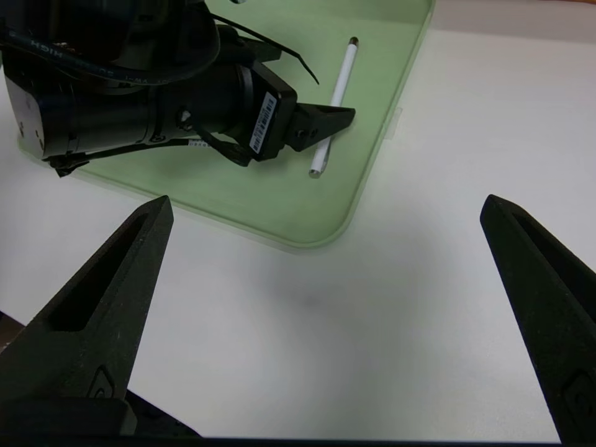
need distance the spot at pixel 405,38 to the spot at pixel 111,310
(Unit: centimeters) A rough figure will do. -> 35
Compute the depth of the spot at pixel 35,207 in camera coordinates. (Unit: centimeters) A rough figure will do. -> 40
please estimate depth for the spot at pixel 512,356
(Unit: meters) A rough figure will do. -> 0.24
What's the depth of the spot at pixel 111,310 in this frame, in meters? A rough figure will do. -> 0.08
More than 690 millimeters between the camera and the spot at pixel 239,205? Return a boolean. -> false
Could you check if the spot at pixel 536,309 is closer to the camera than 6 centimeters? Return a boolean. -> false
